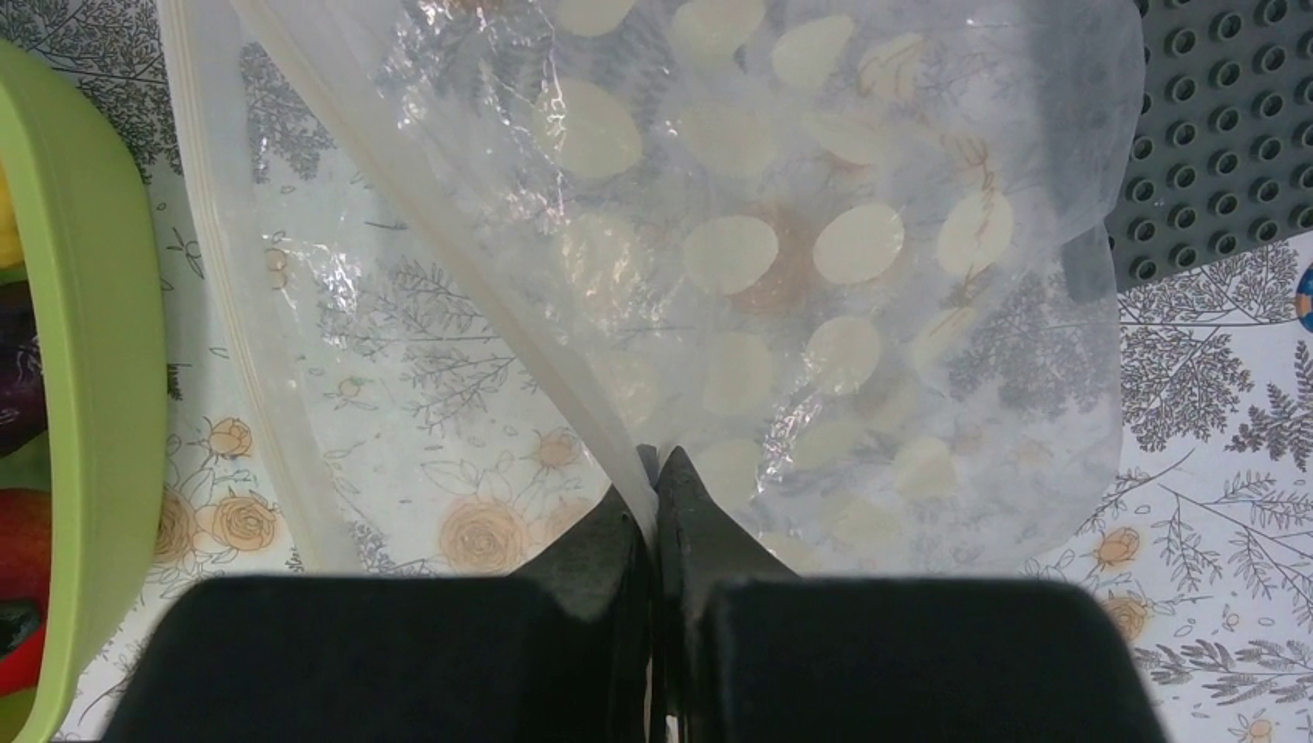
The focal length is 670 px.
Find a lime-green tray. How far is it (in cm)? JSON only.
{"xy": [75, 184], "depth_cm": 20.2}
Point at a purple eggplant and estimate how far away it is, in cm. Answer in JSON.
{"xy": [20, 349], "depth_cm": 22.8}
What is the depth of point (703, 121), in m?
0.261
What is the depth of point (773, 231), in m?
0.273
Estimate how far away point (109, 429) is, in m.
0.220
